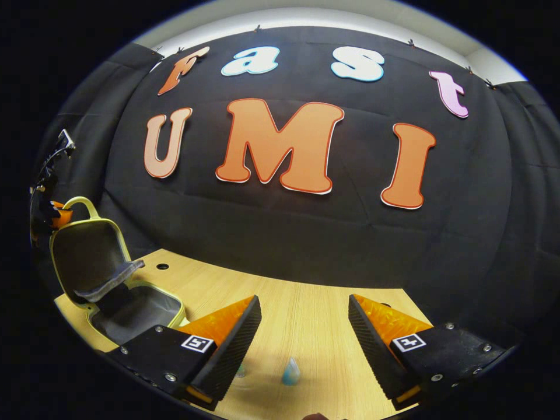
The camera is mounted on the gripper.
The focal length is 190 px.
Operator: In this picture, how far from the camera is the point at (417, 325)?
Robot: Its depth is about 0.068 m.
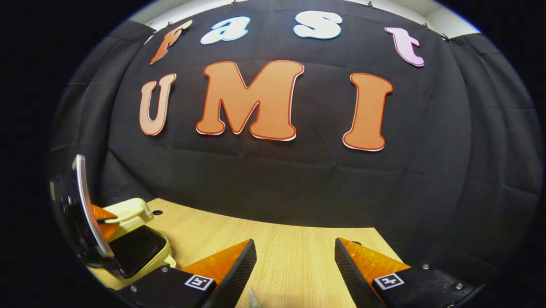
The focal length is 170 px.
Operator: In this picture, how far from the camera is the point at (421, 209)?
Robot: Its depth is about 0.488 m.
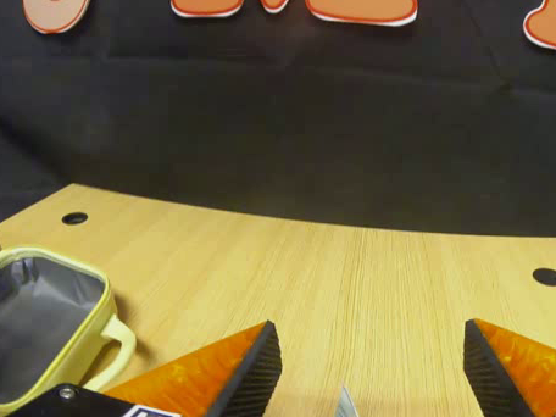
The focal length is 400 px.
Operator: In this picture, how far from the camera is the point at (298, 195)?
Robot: Its depth is about 0.649 m.
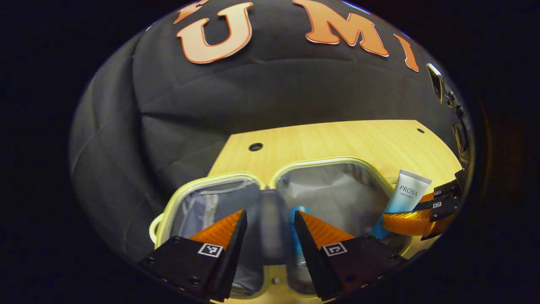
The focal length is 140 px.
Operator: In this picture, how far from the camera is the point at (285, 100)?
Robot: Its depth is about 0.480 m.
